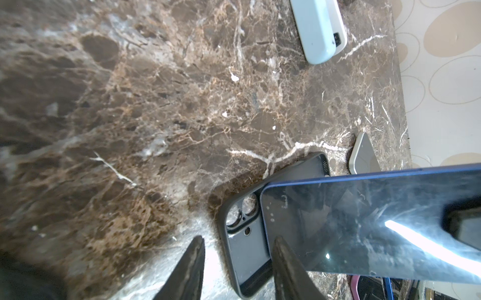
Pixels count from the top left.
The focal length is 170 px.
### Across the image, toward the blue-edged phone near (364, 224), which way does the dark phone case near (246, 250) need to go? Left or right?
right

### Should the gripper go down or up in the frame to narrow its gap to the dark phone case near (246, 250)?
down

